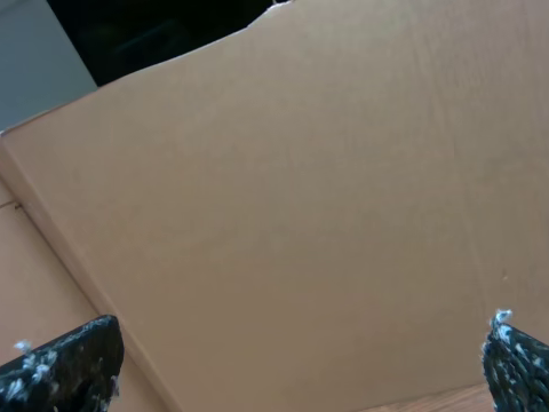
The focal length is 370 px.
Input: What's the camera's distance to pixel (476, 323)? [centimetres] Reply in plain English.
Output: The estimated depth of pixel (476, 323) from the camera is 64.5 cm.
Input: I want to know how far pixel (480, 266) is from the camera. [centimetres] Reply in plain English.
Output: The range from the camera to pixel (480, 266) is 60.1 cm.
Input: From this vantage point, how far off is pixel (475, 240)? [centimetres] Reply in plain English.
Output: The camera is separated from pixel (475, 240) by 58.6 cm.
